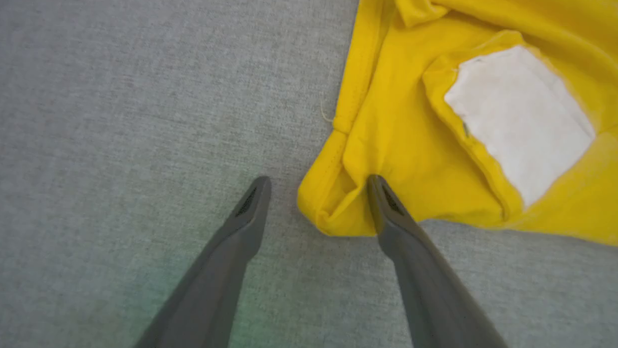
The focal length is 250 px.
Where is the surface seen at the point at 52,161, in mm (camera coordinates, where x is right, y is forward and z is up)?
(-123, 113, 6)

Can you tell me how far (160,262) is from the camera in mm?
109

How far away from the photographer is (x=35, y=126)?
11.5 centimetres

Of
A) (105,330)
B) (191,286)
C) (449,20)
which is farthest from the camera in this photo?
(449,20)

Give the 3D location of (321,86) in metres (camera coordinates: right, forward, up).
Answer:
(0.006, 0.125, 0.045)

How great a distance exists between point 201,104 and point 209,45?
0.033 m

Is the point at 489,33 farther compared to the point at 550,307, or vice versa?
the point at 489,33

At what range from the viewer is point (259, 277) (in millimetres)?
111

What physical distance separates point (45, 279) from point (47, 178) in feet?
0.152

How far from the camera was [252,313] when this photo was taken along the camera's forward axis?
0.109 m

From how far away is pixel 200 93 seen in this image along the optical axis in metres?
0.122

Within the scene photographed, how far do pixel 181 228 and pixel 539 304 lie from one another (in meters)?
0.172

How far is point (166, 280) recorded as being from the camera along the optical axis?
10.8 cm

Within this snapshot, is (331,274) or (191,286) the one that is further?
(331,274)

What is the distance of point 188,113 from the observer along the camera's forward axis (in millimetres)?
120

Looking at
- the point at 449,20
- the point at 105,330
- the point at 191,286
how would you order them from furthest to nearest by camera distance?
1. the point at 449,20
2. the point at 105,330
3. the point at 191,286

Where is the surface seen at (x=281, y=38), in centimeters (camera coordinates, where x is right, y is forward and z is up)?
(-1.4, 12.9, 7.2)

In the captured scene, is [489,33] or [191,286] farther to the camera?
[489,33]

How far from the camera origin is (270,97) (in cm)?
12.4

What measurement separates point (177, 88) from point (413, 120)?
0.119 m

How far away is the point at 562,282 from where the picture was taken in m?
0.115

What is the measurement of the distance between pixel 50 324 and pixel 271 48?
0.539ft

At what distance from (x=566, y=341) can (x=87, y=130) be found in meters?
0.254
